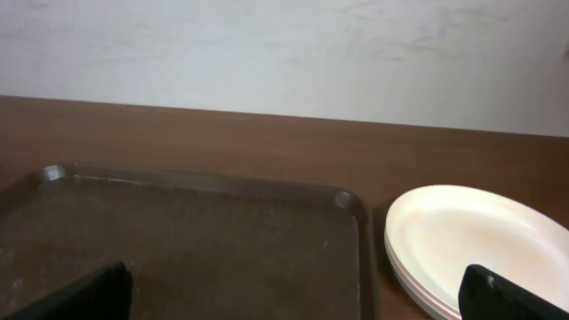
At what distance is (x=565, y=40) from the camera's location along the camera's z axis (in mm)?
513

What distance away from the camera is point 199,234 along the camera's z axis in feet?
1.18

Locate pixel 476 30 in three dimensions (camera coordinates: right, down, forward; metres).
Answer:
(0.299, -0.201, 0.525)

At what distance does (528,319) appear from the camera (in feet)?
0.22

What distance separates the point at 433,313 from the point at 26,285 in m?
0.34

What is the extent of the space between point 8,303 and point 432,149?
536mm

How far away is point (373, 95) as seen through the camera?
0.60m

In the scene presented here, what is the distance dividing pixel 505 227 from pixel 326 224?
18.7 centimetres

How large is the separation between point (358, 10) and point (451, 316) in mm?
448

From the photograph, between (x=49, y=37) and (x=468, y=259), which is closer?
(x=468, y=259)

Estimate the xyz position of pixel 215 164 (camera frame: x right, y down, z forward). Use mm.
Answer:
(-95, 6, 485)

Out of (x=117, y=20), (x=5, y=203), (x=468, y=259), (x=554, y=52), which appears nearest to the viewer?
(x=468, y=259)

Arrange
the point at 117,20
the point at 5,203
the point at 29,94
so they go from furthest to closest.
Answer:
the point at 29,94 → the point at 117,20 → the point at 5,203

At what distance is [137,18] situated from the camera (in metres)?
0.59

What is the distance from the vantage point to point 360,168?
1.583 feet

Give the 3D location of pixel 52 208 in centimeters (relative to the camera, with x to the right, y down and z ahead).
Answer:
(-26.0, 5.4, 39.4)

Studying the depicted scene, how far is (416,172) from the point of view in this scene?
0.47m

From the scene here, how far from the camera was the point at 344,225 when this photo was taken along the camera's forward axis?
1.237 ft

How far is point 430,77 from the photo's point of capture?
57.0cm

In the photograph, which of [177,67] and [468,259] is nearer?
[468,259]

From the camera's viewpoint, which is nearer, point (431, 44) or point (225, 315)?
point (225, 315)

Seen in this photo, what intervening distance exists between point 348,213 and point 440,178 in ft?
0.52

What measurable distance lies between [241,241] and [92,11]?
503 mm
